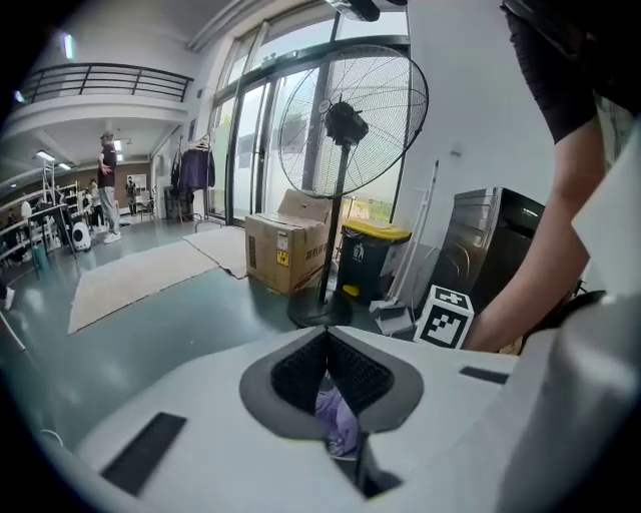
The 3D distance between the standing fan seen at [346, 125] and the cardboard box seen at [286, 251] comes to 0.705 m.
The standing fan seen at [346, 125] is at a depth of 0.523 m.
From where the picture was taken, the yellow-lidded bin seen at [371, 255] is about 0.897 m away.
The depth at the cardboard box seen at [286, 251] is 0.869 m.
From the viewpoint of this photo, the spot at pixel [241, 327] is 0.691 m away.
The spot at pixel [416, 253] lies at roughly 0.893 m from the camera.
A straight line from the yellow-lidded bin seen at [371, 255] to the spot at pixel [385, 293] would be 0.398 m long.
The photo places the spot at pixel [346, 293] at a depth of 1.088 m.
